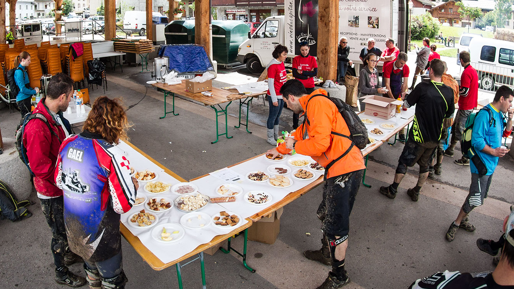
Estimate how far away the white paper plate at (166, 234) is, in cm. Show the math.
Edges: (151, 232), (184, 232)
Actual size ≈ 25.4 cm
Apparent size = 184 − 151 = 33 px
Focal length ≈ 390 px
Distance from the camera = focal length × actual size / apparent size = 390 × 25.4 / 33 = 300.2 cm
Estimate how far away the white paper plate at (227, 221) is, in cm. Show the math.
Edges: (215, 214), (245, 223)
Actual size ≈ 24.8 cm
Apparent size = √((245 − 215)² + (223 − 214)²) = 31 px
Distance from the camera = focal length × actual size / apparent size = 390 × 24.8 / 31 = 312.0 cm
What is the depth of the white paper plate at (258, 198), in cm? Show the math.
Edges: (243, 197), (272, 197)
Actual size ≈ 25.8 cm
Apparent size = 272 − 243 = 29 px
Distance from the camera = focal length × actual size / apparent size = 390 × 25.8 / 29 = 347.0 cm
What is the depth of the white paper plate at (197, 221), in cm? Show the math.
Edges: (180, 220), (211, 220)
Actual size ≈ 25.2 cm
Apparent size = 211 − 180 = 31 px
Distance from the camera = focal length × actual size / apparent size = 390 × 25.2 / 31 = 317.0 cm
